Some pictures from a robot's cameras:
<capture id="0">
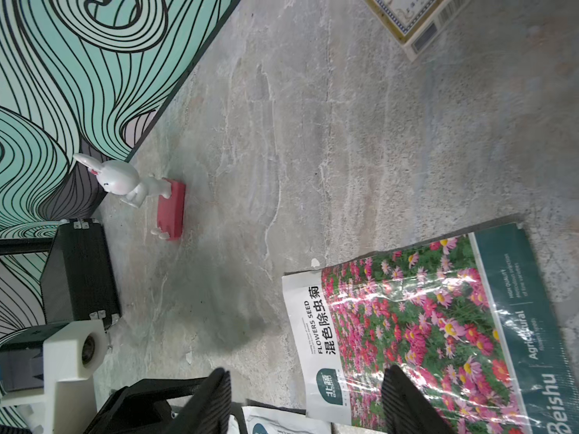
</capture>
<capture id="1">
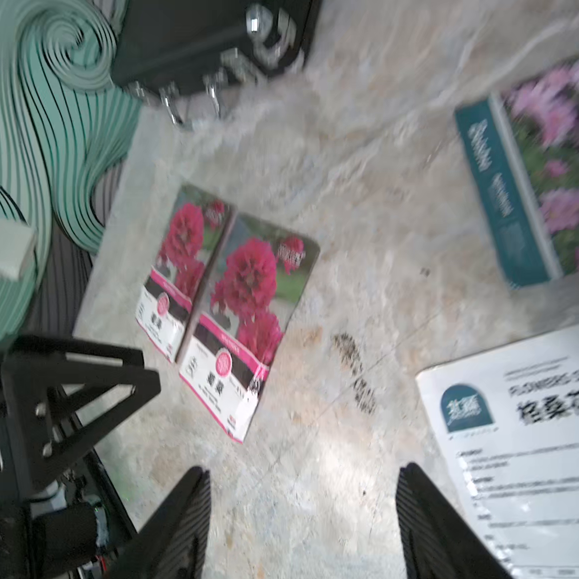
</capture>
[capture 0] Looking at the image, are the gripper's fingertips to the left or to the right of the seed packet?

left

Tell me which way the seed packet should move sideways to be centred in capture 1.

right

